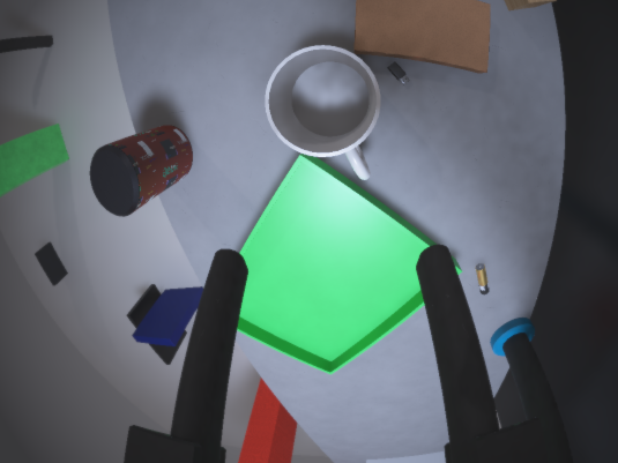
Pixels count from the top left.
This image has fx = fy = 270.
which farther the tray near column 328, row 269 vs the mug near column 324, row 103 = the tray
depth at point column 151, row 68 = 25.6 cm
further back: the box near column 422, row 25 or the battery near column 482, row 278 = the battery
